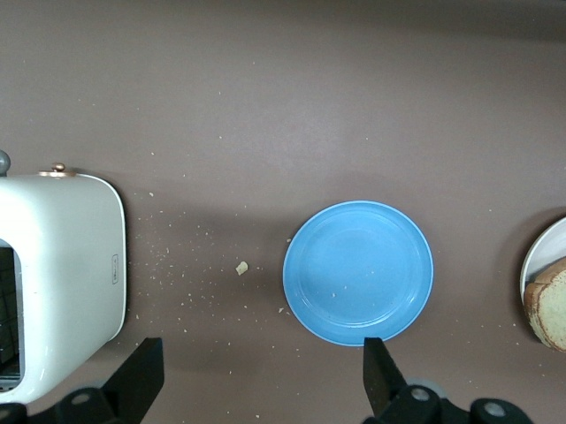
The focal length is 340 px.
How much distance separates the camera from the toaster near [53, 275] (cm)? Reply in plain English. About 31.9 cm from the camera.
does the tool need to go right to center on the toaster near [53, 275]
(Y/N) N
